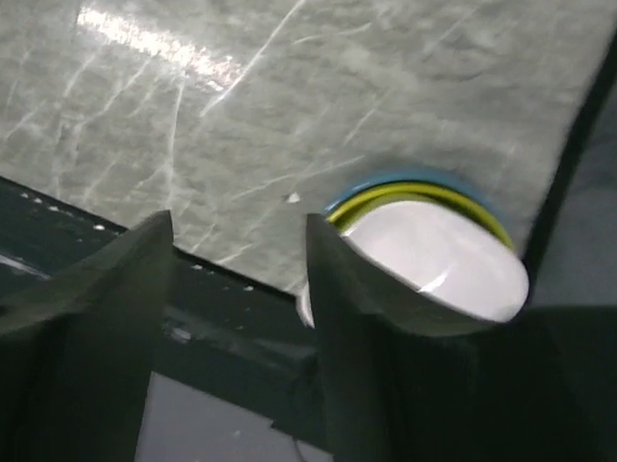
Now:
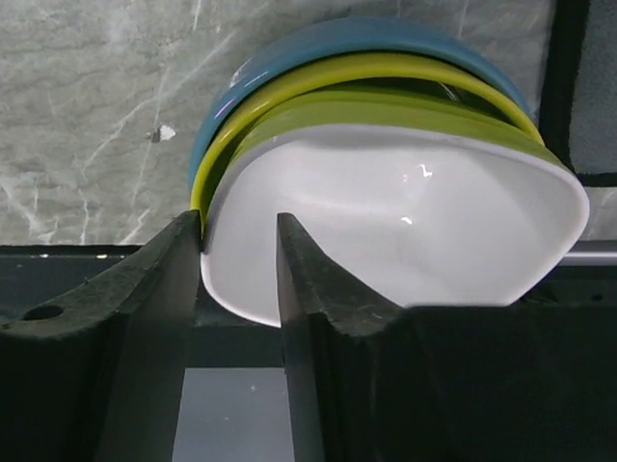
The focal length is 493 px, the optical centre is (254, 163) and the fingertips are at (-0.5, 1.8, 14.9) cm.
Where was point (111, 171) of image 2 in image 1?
[244, 209]
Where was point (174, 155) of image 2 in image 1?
[289, 213]
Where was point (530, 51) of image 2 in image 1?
[521, 230]
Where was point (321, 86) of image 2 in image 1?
[416, 192]
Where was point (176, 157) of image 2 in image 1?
[290, 216]
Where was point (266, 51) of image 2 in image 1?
[377, 172]
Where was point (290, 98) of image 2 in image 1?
[401, 191]
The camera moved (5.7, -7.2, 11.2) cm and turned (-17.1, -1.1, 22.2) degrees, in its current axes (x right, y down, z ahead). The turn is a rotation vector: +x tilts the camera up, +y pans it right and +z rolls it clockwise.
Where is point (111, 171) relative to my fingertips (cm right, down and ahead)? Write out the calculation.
In image 1: (244, 209)
Lens distortion: small
Corrected for the turn = (244, 209) rotated by (17.1, 1.1, -22.2) degrees = (243, 63)
Disparity in x = 243 - 111 = 132 px
Pixels from centre = 243 - 254 = -11 px
Depth = (focal length * move right - pixels from centre * move ahead) / disparity = (493 * 5.7 - (-11) * 11.2) / 132 = (2810.1 - (-123.2)) / 132 = 2933.3 / 132 = 22.2 cm
Right of the camera = (x - centre x) * depth / focal length = (111 - 254) * 22.2 / 493 = -6.4 cm
Down from the camera = (y - centre y) * depth / focal length = (171 - 163) * 22.2 / 493 = 0.4 cm
Offset = (right, down, depth) - fingertips = (-6.4, 0.4, 22.2) - (-0.5, 1.8, 14.9) = (-5.9, -1.4, 7.3) cm
Between the fingers? no
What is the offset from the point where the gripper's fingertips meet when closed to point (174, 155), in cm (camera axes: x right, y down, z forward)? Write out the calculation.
In image 1: (289, 213)
Lens distortion: small
Corrected for the turn = (289, 213) rotated by (17.1, 1.1, -22.2) degrees = (287, 49)
Disparity in x = 287 - 174 = 113 px
Pixels from centre = 287 - 254 = 33 px
Depth = (focal length * move right - pixels from centre * move ahead) / disparity = (493 * 5.7 - 33 * 11.2) / 113 = (2810.1 - 369.6) / 113 = 2440.5 / 113 = 21.6 cm
Right of the camera = (x - centre x) * depth / focal length = (174 - 254) * 21.6 / 493 = -3.5 cm
Down from the camera = (y - centre y) * depth / focal length = (155 - 163) * 21.6 / 493 = -0.4 cm
Offset = (right, down, depth) - fingertips = (-3.5, -0.4, 21.6) - (-0.5, 1.8, 14.9) = (-3.0, -2.2, 6.7) cm
Between the fingers? no
